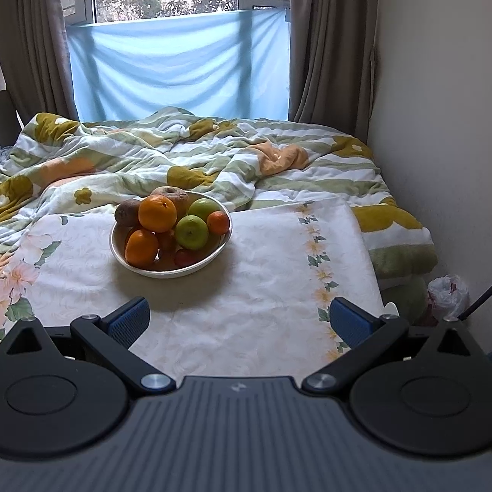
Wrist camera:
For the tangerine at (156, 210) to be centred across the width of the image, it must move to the right.
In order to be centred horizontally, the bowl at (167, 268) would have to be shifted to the right.
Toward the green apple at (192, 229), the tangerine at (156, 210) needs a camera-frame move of 5.0 centimeters to the right, 2.7 centimeters down and 1.3 centimeters forward.
